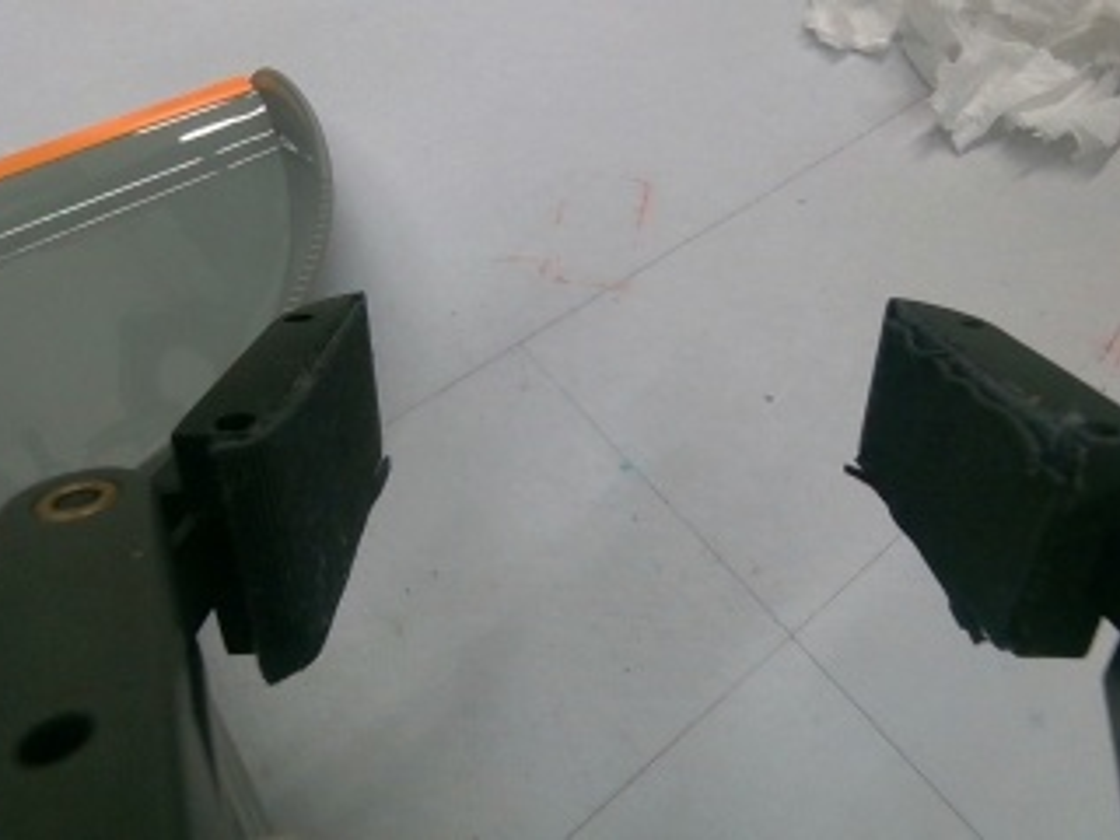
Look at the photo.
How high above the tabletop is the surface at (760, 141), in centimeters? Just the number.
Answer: 0.0
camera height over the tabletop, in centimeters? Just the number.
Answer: 15.1
